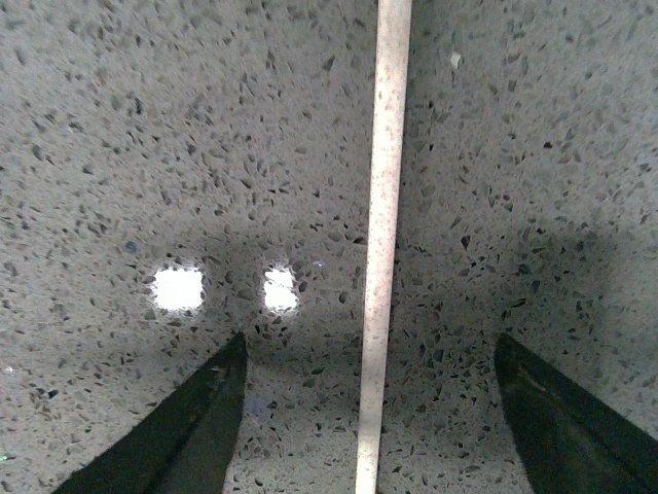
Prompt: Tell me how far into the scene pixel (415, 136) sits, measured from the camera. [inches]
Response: About 3.8 inches.

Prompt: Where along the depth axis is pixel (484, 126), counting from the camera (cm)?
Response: About 9.5 centimeters.

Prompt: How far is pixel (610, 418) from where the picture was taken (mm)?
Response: About 71 millimeters.

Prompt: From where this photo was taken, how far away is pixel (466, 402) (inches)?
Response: About 4.3 inches.

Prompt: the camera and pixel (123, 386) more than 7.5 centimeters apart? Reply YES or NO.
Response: YES.

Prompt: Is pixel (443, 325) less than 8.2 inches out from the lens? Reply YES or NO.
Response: YES.

